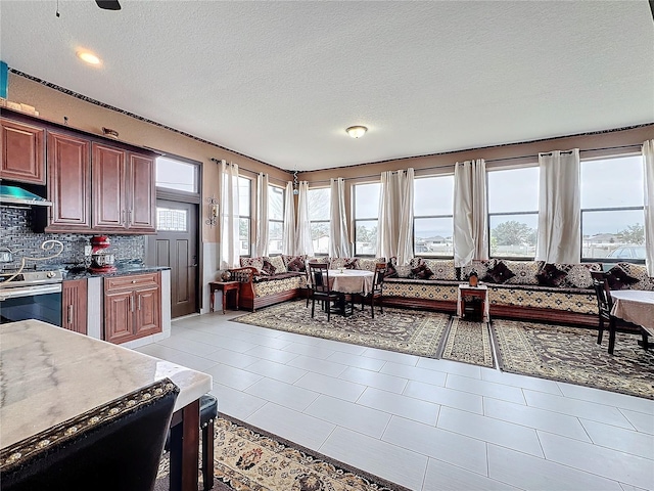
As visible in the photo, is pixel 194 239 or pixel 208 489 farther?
pixel 194 239

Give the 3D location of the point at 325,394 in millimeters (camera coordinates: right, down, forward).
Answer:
(-13, 1246, 2494)

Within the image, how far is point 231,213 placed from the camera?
5629mm

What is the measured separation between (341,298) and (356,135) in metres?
2.61

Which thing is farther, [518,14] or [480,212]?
[480,212]

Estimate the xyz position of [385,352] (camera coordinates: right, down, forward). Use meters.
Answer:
(0.68, 1.23, 3.43)

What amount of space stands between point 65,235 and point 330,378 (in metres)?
3.49

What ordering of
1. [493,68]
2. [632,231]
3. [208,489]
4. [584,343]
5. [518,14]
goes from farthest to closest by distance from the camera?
[632,231]
[584,343]
[493,68]
[518,14]
[208,489]

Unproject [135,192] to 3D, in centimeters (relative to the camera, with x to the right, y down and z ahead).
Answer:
(-250, -69, 388)

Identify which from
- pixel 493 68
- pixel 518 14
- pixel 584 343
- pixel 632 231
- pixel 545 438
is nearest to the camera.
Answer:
pixel 545 438

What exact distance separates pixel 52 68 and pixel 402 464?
4.63 m

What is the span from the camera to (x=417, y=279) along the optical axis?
5.84 metres

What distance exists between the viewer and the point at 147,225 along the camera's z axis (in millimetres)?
4043

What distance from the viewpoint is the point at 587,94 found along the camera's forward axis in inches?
140

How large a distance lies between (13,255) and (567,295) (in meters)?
7.12

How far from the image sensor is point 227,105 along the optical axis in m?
3.85

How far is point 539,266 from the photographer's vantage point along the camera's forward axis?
202 inches

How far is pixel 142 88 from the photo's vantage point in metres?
3.40

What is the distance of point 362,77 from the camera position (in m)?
3.17

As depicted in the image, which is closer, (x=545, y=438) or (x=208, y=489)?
(x=208, y=489)

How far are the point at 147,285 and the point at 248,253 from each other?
274 cm

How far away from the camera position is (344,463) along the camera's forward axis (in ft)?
5.64

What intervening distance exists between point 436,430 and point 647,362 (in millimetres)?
2747
